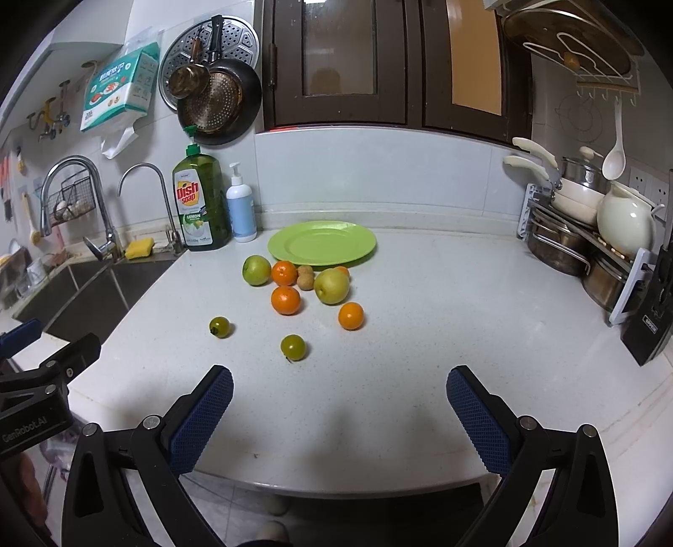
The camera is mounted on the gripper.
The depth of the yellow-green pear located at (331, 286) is 35.5 cm.
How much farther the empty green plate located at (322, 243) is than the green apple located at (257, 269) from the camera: 14.6 cm.
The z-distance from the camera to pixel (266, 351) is 30.2 cm.
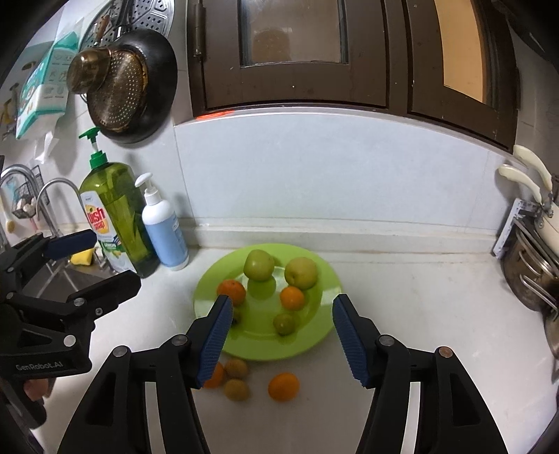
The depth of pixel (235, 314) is 26.6 cm.
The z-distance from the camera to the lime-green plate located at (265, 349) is 23.8 cm.
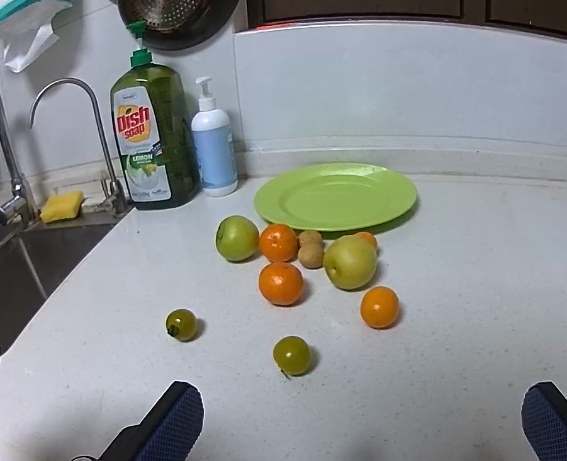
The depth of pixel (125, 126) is 54.2 cm.
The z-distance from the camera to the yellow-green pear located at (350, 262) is 34.5 cm.
